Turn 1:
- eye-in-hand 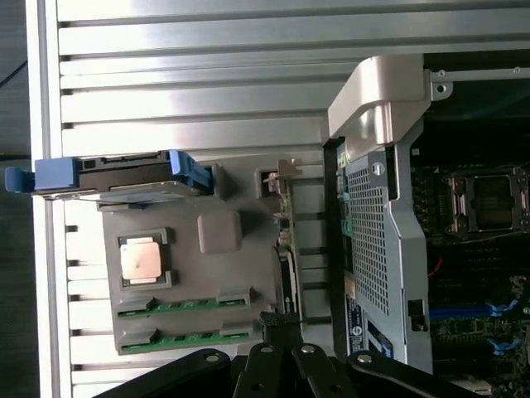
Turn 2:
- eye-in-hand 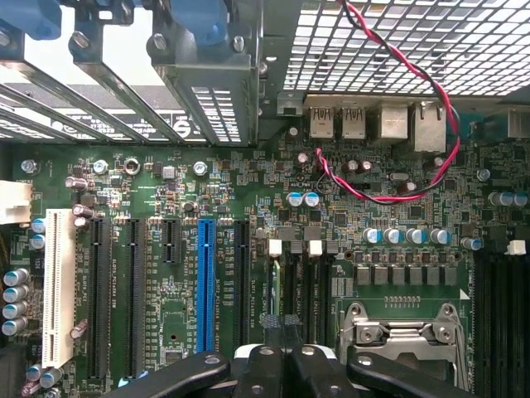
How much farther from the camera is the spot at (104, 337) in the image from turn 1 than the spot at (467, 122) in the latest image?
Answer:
18 centimetres
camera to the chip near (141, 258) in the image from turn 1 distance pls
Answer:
35 centimetres
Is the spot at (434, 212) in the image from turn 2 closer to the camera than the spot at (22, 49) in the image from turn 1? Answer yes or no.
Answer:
yes
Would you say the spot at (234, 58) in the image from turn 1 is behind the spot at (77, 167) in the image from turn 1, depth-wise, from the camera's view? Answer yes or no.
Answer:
yes
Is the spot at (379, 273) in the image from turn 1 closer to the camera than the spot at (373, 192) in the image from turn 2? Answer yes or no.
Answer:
no
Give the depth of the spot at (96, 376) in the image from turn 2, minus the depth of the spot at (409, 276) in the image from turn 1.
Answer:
-3 centimetres
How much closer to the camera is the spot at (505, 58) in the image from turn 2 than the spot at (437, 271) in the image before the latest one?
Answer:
23 centimetres
